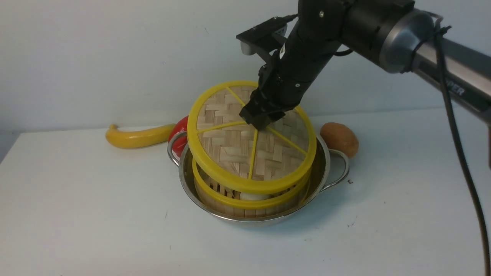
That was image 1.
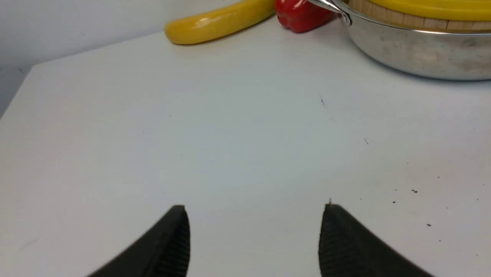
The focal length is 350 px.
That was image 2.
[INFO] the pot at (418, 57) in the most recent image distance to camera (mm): 321
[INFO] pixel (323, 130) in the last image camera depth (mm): 332
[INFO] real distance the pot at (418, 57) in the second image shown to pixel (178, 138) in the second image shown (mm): 244
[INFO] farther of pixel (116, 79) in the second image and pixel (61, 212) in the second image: pixel (116, 79) in the second image
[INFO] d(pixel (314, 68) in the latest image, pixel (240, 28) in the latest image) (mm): 142
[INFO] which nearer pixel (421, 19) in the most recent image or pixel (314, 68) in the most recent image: pixel (421, 19) in the most recent image
